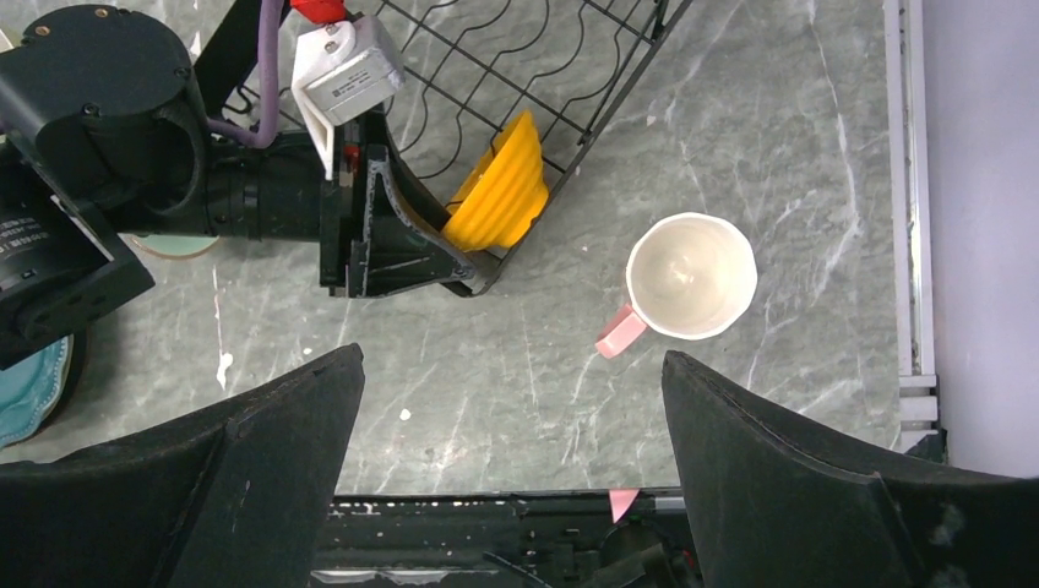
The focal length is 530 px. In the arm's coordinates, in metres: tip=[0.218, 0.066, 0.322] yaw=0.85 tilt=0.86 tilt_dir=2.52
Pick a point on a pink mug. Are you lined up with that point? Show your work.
Pink mug: at (690, 276)
Where the gripper would land if lowered straight down: (564, 306)
Gap right in the image ~ 0.100 m
Gap up in the image ~ 0.025 m
Image right, in the arm's axes = (cos(yaw), sin(yaw)) = (cos(0.85), sin(0.85)) = (0.660, 0.751)
Image up, in the arm's axes = (-sin(yaw), cos(yaw)) = (-0.751, 0.660)
Move = gap right * image right + gap up * image up = 0.100 * (0.660, 0.751) + 0.025 * (-0.751, 0.660) = (0.047, 0.092) m
Target = tip + move = (0.218, 0.066) + (0.047, 0.092) = (0.265, 0.158) m
Length of the move = sqrt(0.047**2 + 0.092**2) = 0.103 m
Lined up (within 0.02 m)? 0.103 >= 0.02, so no
